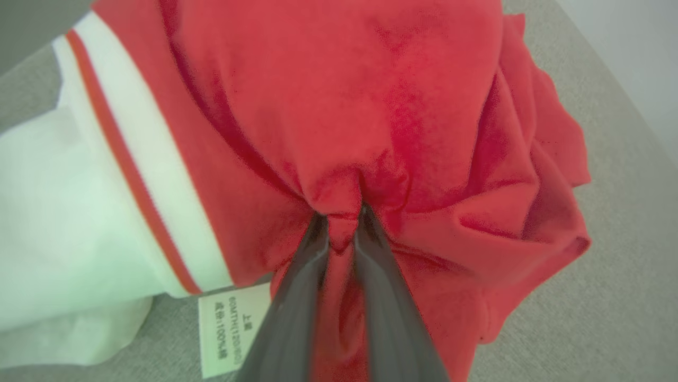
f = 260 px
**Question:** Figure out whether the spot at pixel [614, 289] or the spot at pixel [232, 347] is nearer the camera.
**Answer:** Pretty sure it's the spot at pixel [232, 347].

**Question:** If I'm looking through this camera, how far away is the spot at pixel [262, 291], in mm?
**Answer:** I'd estimate 110 mm.

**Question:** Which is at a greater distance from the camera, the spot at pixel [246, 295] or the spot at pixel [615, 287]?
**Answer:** Farther: the spot at pixel [615, 287]

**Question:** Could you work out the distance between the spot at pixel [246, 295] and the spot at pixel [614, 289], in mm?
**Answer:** 235 mm or so.

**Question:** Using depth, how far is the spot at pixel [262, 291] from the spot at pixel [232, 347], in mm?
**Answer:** Best guess: 26 mm.

